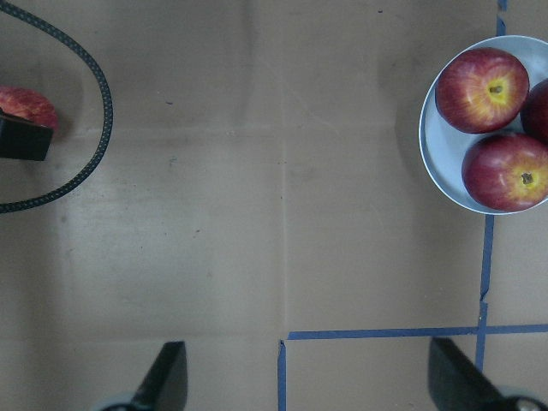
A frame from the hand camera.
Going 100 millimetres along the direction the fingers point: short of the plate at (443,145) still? Yes.
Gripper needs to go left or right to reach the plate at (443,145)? Right.
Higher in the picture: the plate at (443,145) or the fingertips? The plate at (443,145).
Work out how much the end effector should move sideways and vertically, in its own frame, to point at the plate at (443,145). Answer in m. Right: 0.165 metres / up: 0.095 metres.
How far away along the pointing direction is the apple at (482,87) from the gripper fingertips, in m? 0.211 metres.
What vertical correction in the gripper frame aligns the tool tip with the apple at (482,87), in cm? Up: 14.3 centimetres.
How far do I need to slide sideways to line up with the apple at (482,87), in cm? Right: 17.1 centimetres.
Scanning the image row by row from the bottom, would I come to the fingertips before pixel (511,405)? No.
